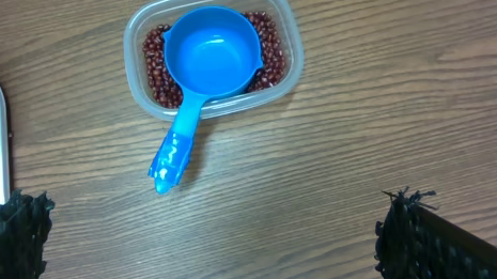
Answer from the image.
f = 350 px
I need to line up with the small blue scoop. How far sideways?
Probably 7 millimeters left.
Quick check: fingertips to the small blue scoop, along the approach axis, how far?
270 millimeters in the pointing direction.
